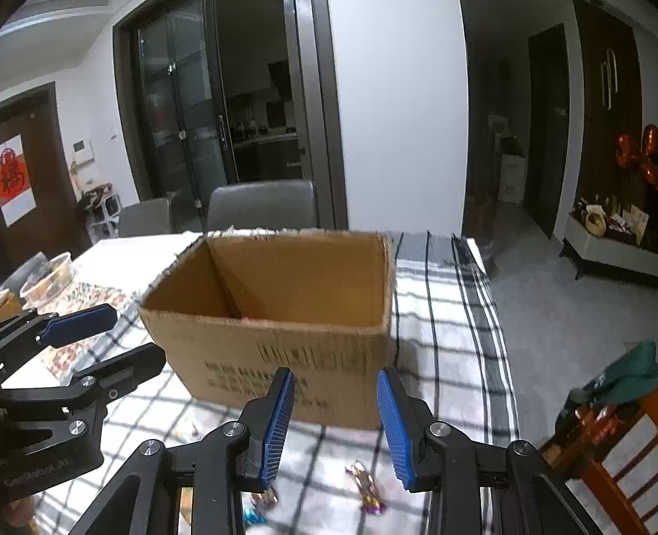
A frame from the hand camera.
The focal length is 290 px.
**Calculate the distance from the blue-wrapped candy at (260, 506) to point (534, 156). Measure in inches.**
It's about 139.3 inches.

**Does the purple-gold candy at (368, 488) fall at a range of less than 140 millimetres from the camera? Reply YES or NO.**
NO

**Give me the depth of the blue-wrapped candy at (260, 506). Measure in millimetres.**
That's 188 millimetres.

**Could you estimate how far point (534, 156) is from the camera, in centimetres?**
Approximately 240.7 centimetres.

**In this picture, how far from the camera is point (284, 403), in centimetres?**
Depth: 9.7 centimetres.

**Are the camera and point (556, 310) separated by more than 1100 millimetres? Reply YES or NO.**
YES

